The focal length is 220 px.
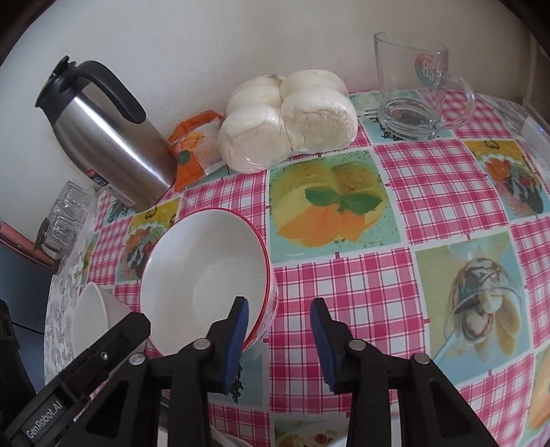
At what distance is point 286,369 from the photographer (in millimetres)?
142

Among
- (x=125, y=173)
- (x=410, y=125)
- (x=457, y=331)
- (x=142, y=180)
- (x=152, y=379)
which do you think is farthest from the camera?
(x=142, y=180)

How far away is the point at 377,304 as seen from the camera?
0.474ft

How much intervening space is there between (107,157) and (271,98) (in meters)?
0.225

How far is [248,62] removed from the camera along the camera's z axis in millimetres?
281

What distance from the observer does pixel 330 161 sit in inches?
8.87

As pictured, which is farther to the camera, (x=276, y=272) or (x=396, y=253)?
(x=276, y=272)

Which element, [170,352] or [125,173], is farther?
[125,173]

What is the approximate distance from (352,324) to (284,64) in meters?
0.360

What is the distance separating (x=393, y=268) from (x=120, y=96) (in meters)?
0.320

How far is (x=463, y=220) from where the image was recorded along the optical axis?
0.475ft

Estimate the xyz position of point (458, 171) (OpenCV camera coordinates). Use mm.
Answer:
(191, -61, 167)

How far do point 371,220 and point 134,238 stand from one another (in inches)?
12.60

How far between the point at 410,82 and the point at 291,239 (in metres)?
0.215

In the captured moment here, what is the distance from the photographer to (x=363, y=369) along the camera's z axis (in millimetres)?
59

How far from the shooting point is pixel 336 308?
15.4cm

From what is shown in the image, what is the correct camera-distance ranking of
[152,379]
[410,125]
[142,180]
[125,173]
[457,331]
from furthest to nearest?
[142,180] > [125,173] > [410,125] > [457,331] > [152,379]

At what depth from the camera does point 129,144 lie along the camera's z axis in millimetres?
241

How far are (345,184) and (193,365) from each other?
19.3 cm

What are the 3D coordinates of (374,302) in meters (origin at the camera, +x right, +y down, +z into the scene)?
(0.075, 0.058, 0.146)

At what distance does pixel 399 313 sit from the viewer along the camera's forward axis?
134mm

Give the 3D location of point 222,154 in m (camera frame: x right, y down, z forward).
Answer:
(-0.057, -0.076, 0.228)

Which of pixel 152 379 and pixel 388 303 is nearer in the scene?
pixel 152 379
